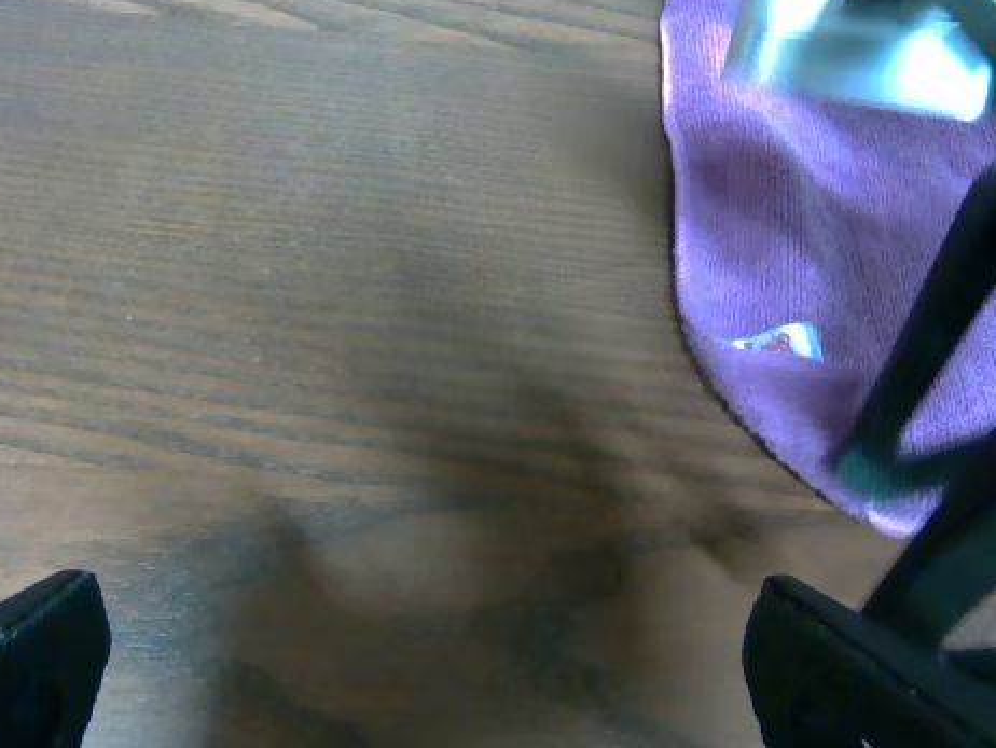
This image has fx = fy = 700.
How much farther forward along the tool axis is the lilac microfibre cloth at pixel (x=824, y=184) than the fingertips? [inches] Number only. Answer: 7
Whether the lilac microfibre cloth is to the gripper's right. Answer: Yep
